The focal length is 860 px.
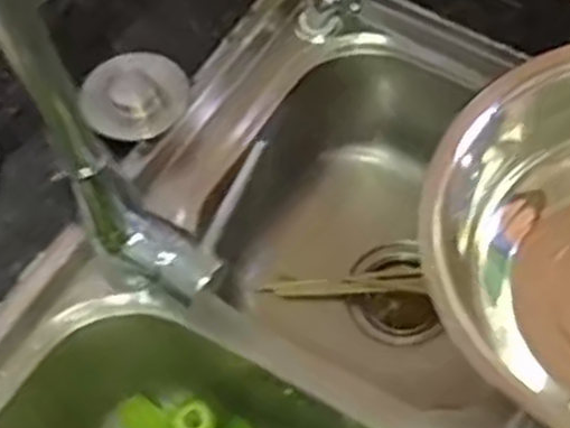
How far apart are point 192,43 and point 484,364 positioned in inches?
16.46

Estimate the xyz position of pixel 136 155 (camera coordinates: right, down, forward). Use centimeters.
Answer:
(-11.3, -4.4, 71.7)

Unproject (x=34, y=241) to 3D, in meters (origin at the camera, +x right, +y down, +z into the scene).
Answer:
(-0.183, 0.023, 0.684)

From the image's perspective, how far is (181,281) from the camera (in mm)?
618

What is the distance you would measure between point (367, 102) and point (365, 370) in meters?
0.257

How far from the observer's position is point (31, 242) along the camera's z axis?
68.3 centimetres

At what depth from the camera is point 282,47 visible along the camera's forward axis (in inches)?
32.12

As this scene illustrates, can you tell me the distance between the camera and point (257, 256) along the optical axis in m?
0.933

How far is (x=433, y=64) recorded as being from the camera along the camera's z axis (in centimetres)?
78.7

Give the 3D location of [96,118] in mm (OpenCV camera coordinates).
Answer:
(-145, -73, 730)

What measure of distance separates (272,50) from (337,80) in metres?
0.065

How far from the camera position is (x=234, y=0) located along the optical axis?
2.690 feet

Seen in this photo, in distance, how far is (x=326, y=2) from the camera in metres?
0.776

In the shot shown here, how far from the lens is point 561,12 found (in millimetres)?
758

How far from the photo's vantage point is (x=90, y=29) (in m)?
0.770

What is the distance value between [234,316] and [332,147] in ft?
0.887

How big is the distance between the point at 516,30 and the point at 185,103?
0.306m
